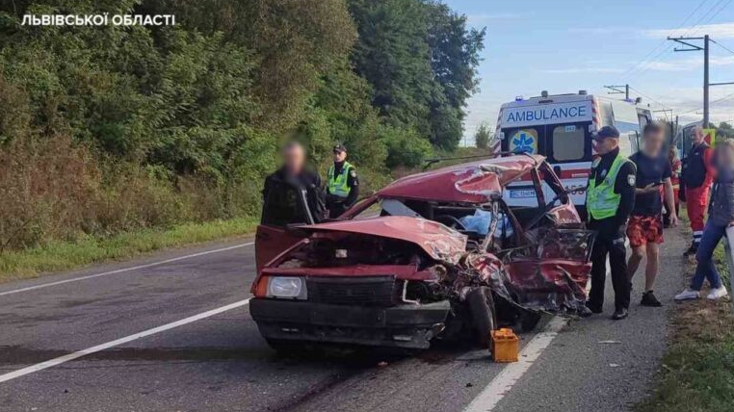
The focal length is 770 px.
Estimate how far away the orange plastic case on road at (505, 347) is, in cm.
567.2
